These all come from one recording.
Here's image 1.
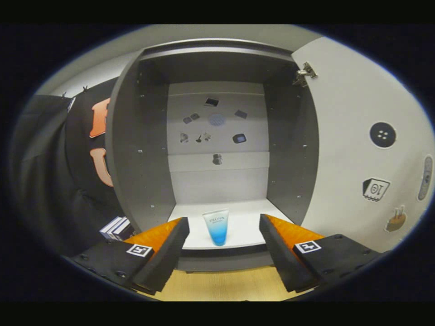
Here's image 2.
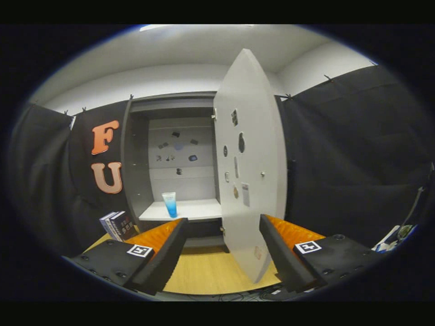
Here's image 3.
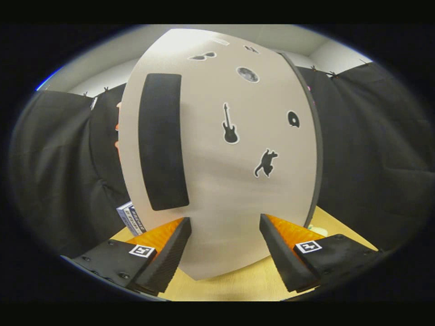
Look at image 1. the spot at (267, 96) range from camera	463 millimetres.
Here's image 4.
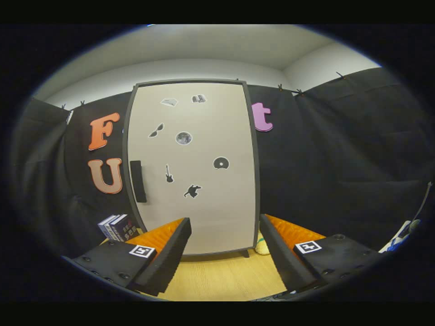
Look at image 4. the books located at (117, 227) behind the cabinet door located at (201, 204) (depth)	102 millimetres.
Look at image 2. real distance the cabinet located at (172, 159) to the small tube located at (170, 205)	361 millimetres.
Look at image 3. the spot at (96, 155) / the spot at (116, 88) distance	671 millimetres.
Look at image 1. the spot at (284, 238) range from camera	90 millimetres.
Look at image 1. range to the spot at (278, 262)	77 millimetres.
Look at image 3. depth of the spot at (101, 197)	850 millimetres.
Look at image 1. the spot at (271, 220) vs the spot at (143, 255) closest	The spot at (143, 255).
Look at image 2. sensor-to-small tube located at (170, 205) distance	531 millimetres.
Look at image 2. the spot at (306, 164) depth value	1092 millimetres.
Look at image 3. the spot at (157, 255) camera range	70 millimetres.
